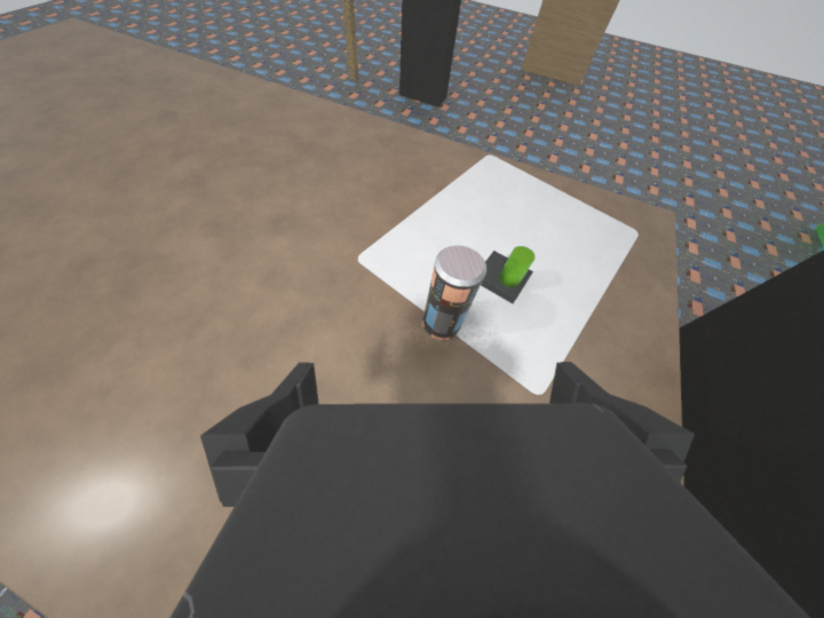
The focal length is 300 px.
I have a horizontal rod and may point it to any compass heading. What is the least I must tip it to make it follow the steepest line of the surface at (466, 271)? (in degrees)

0

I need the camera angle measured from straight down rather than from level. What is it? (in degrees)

31

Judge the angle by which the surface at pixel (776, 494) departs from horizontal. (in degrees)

90

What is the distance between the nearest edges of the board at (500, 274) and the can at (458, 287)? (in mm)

66

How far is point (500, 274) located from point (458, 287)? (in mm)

170

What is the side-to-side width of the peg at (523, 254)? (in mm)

31

